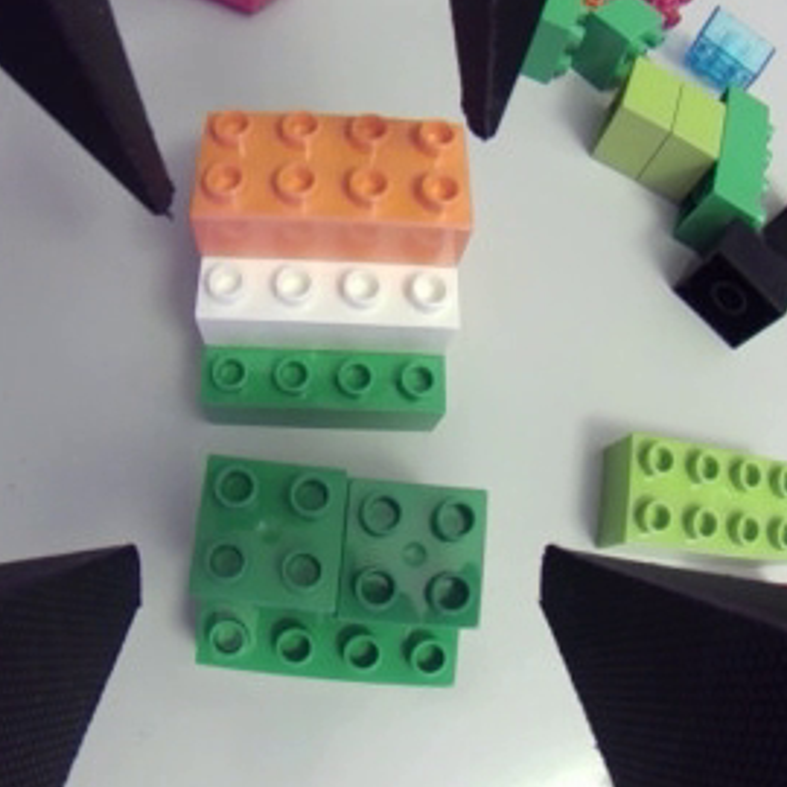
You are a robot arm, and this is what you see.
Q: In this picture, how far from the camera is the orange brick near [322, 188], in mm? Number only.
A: 142
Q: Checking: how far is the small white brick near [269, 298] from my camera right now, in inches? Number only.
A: 6.1
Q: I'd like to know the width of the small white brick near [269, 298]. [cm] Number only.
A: 2.1
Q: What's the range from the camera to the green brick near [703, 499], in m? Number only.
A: 0.167
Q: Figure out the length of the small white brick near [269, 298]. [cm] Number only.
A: 6.2
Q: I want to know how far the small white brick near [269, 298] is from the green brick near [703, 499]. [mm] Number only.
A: 130
